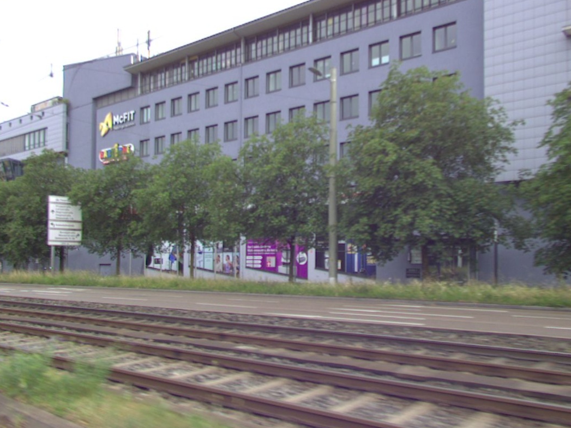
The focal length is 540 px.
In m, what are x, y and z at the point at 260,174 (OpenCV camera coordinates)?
(-1.32, -2.09, 29.63)

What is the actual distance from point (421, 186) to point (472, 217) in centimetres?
258

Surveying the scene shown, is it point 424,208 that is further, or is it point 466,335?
point 424,208

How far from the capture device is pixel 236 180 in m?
32.3

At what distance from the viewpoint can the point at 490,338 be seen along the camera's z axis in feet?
30.4

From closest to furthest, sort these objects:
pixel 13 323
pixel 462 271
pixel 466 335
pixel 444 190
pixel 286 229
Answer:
pixel 466 335 → pixel 13 323 → pixel 444 190 → pixel 286 229 → pixel 462 271

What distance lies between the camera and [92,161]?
6595 centimetres

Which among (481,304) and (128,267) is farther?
(128,267)

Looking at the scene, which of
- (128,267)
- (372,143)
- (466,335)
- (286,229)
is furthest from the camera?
(128,267)

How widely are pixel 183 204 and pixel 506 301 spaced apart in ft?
77.7

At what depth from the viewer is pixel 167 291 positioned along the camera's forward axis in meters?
31.4

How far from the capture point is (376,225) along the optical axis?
81.0ft

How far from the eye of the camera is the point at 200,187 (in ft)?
118

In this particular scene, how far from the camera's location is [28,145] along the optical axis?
74392 millimetres

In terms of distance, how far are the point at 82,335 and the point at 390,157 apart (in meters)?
17.2

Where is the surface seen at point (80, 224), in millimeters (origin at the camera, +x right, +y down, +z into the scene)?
(-16029, 855, 43186)

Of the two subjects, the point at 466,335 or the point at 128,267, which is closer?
the point at 466,335

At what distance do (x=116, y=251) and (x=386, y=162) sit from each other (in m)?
26.8

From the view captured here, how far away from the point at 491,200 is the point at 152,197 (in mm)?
21644

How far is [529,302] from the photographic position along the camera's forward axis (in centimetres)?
1859

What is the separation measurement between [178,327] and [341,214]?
17.2 m

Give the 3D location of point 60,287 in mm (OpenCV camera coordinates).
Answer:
(-15862, 5053, 38715)

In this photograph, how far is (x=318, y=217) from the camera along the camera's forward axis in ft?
94.8
